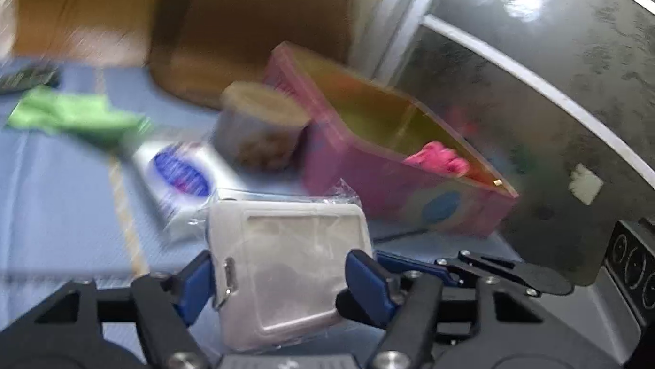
Prompt: the depth at the brown chair near <255, 8>?
Response: approx. 49.6 centimeters

Prompt: The round tub near <261, 130> less wide than 20 centimeters? Write 1 for yes and 0 for no.
Response: 1

Prompt: Give the depth of the blue label near <181, 177> relative to the camera.
Response: approx. 23.4 centimeters

Prompt: So how far away from us is the green cloth near <67, 115> in this picture?
Response: approx. 23.9 centimeters

